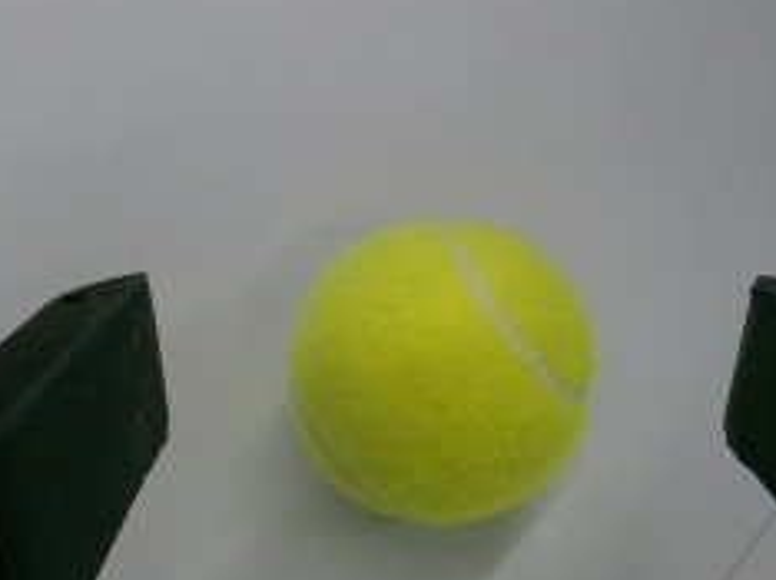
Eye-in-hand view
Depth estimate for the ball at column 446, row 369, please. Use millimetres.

133mm

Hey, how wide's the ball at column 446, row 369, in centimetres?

6.2cm

